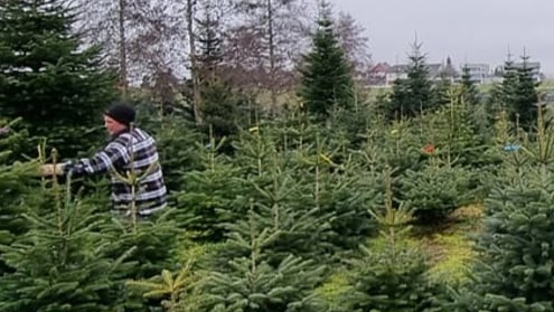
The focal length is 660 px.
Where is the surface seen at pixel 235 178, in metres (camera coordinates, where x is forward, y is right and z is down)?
(7.79, -0.49, 0.26)

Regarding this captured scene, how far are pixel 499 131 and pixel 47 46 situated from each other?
305 inches

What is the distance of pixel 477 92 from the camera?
2492cm

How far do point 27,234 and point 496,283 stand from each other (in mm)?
2947

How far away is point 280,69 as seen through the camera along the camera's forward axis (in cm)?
2104

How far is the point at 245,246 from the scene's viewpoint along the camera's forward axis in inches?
178

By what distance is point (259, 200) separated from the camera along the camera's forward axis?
7.04m

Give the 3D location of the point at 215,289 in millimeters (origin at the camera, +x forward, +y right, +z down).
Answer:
(4243, -394, 854)

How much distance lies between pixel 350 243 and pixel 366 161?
2.77m

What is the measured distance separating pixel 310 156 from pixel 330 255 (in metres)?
2.43

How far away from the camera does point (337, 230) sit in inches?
271

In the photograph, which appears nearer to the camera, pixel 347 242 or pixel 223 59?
pixel 347 242

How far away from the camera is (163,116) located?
584 inches

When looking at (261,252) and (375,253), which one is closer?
(375,253)

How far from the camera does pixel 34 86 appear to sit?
839 centimetres

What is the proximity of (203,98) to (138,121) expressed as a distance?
5.20 meters

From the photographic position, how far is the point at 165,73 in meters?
18.4

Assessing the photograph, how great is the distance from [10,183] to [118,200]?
1076mm

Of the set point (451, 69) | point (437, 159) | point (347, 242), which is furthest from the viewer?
point (451, 69)

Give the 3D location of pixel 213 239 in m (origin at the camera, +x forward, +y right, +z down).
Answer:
(8.08, -0.78, 1.02)

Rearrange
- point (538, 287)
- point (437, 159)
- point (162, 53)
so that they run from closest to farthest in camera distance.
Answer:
1. point (538, 287)
2. point (437, 159)
3. point (162, 53)

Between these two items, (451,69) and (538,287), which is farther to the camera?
(451,69)

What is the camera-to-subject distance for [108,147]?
18.9 feet
